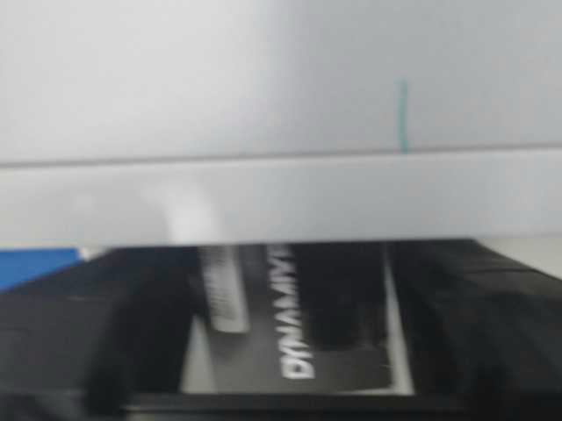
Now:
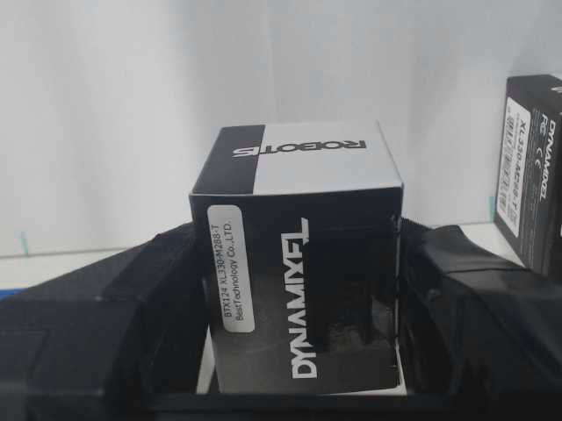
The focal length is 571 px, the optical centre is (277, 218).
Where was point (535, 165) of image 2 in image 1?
out of view
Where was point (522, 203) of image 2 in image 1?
out of view
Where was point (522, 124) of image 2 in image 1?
out of view
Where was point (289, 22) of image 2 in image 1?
out of view
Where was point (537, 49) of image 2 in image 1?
out of view
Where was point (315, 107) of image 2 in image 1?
out of view
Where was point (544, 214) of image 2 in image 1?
out of view
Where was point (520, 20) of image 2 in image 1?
out of view
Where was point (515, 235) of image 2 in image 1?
out of view
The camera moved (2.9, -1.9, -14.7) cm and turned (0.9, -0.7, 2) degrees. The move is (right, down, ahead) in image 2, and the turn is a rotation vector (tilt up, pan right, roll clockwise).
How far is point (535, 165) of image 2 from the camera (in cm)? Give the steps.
In image 1: out of view, so can't triangulate
Estimated depth ≈ 17.7 cm
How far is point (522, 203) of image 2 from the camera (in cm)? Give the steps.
In image 1: out of view, so can't triangulate
Estimated depth ≈ 19.0 cm
